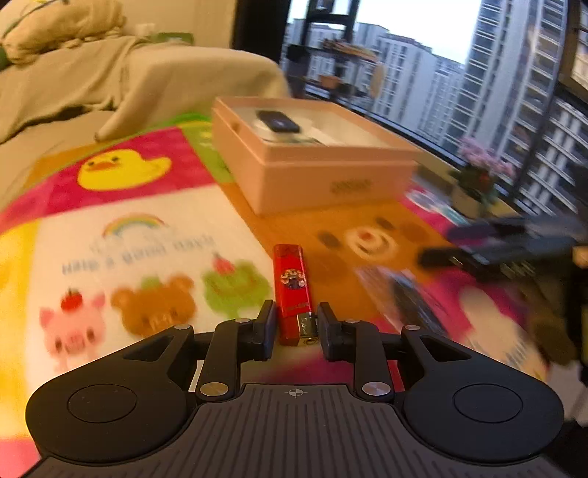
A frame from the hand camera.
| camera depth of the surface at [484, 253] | 16.0 centimeters |
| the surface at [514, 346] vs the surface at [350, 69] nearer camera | The surface at [514, 346] |
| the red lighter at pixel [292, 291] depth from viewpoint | 15.6 centimeters |
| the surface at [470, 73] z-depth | 153.1 centimeters |
